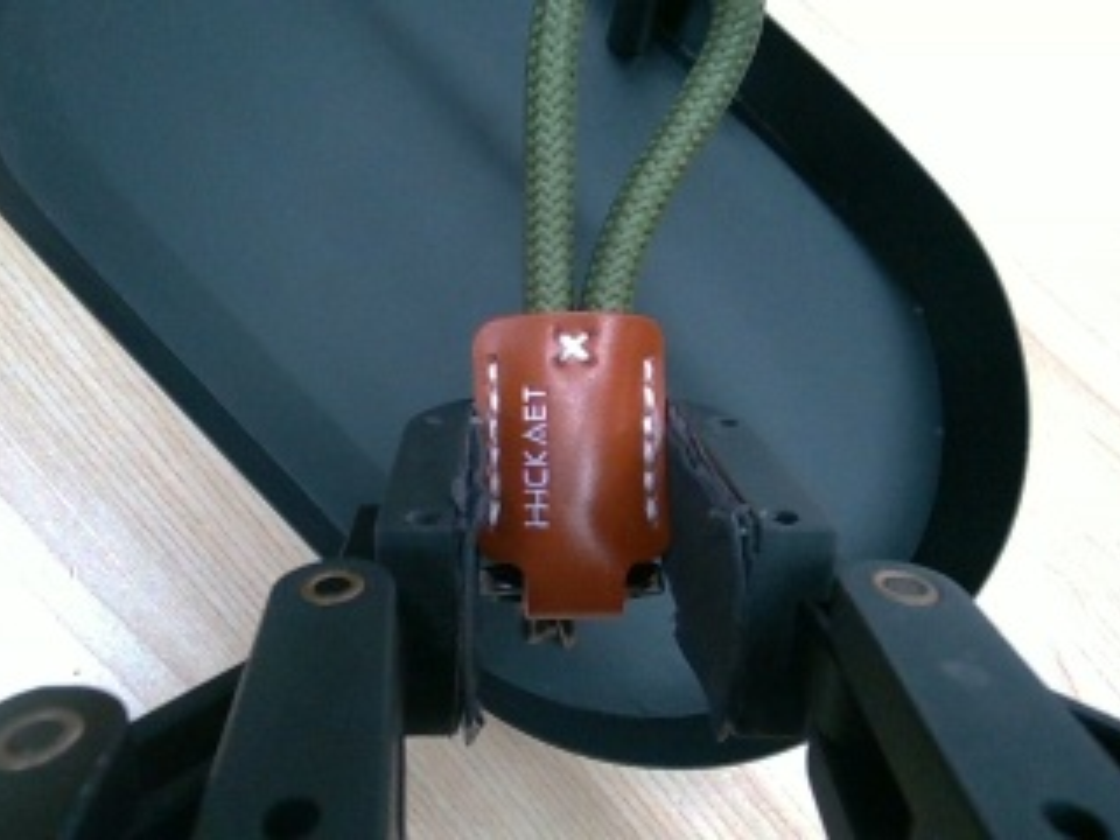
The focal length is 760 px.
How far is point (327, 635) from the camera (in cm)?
6.4
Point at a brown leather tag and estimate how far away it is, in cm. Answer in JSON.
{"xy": [565, 365], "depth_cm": 9.3}
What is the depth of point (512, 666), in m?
0.18
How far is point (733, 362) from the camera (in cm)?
19.1
